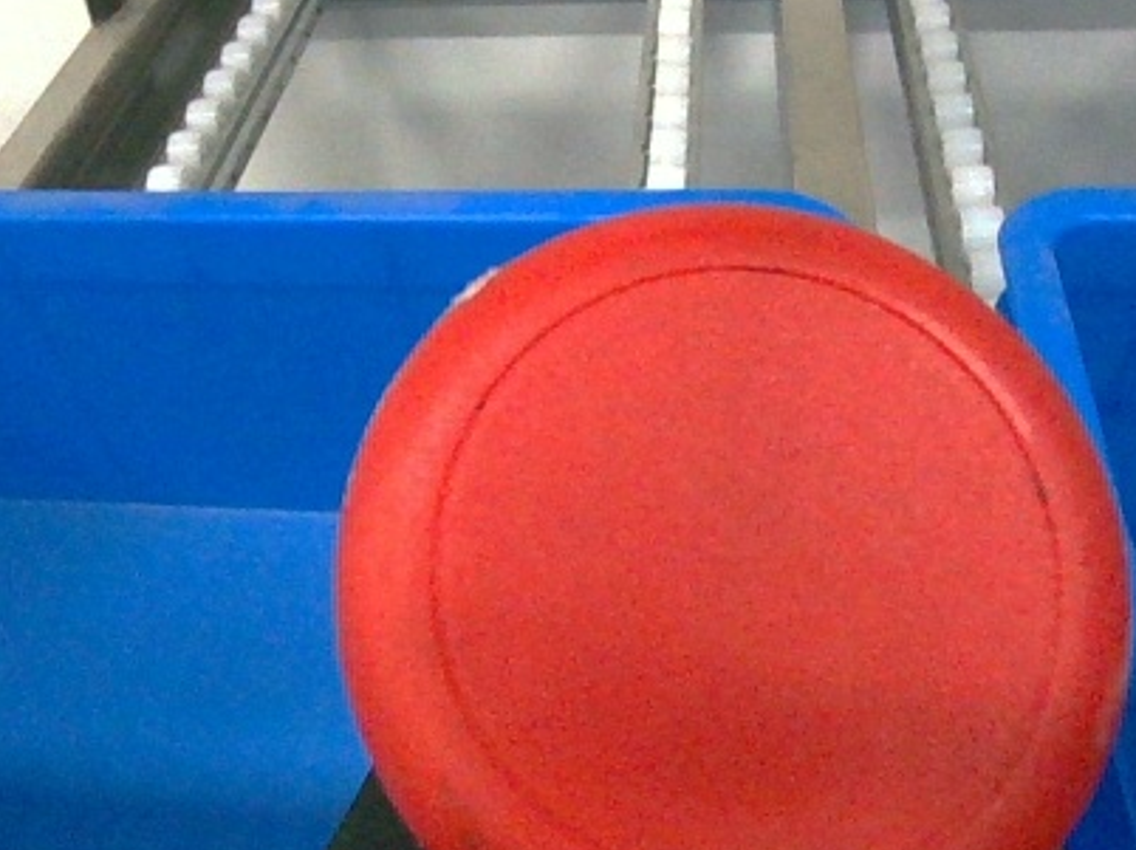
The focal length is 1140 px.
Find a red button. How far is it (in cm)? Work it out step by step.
Pixel: (733, 597)
Endpoints: (337, 602), (1128, 602)
Span in pixels = 1128 - 337 = 791 px
Actual span ≈ 4.4 cm
Depth = focal length * actual span / span in pixels = 1140 * 4.4 / 791 = 6.3 cm
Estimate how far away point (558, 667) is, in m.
0.061
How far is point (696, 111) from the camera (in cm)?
71.6
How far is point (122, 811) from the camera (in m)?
0.401
